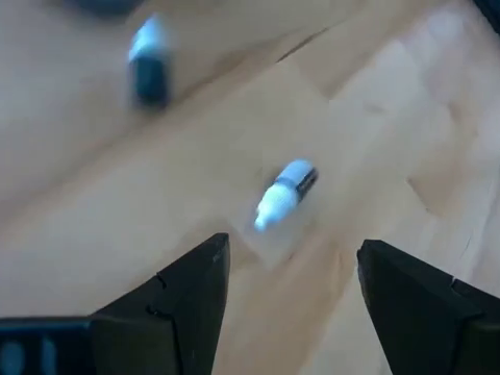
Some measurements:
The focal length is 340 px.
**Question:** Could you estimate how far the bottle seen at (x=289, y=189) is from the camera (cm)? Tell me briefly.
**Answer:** 18.9 cm or so.

